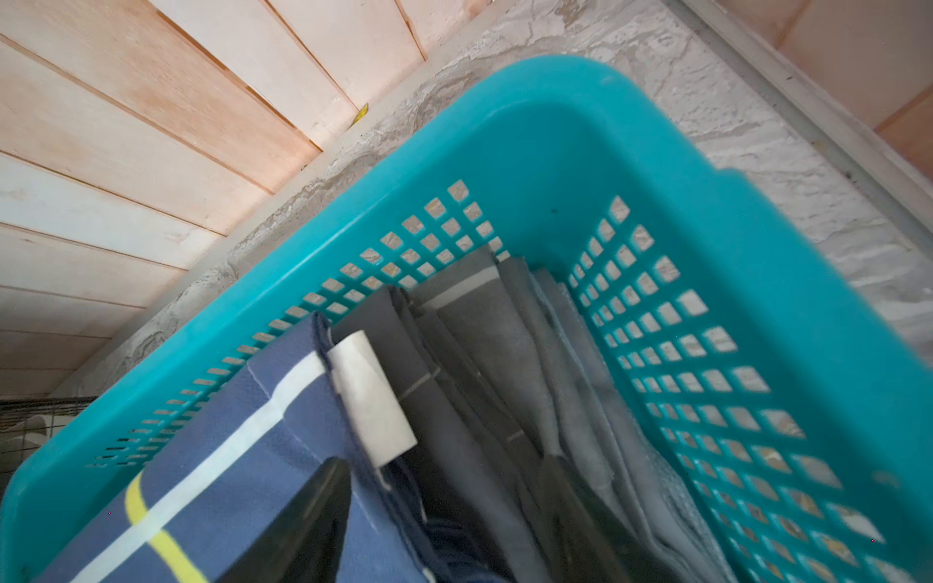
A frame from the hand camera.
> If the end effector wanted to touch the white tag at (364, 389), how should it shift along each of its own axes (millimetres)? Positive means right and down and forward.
[-31, -9, +23]
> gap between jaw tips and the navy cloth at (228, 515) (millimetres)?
92
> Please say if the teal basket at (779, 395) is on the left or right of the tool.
right
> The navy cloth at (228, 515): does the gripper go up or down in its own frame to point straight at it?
down
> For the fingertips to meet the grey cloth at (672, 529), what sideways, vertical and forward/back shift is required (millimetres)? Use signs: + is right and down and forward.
[+77, +34, +6]
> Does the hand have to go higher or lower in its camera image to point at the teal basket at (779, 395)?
up
